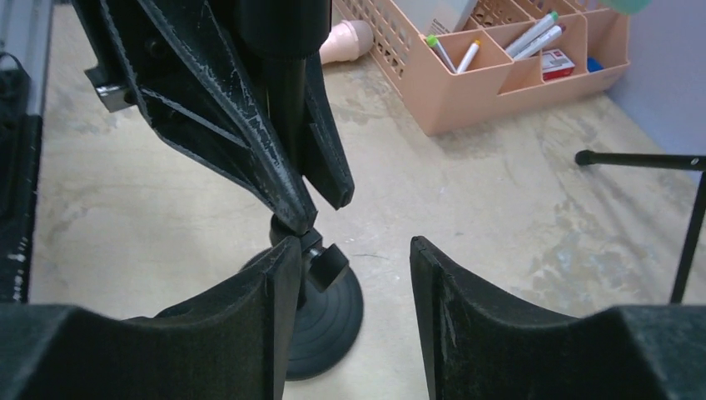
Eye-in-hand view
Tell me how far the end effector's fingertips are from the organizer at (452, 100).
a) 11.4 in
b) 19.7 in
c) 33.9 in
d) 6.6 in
a) 11.4 in
